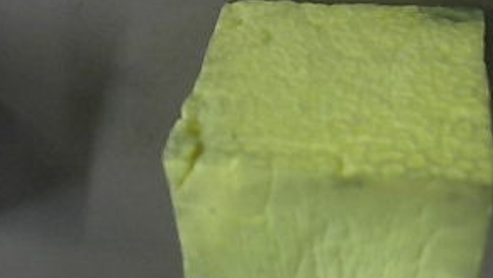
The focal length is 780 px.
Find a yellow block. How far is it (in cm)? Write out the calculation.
Pixel: (336, 200)
Edges: (171, 197), (491, 211)
Size in pixels = √((491 - 171)² + (211 - 197)²) = 320 px
True size ≈ 5.6 cm
Distance from the camera = focal length · true size / size in pixels = 780 · 5.6 / 320 = 13.7 cm
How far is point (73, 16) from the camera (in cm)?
19.4
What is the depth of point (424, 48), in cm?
16.3
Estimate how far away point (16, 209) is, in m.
0.233
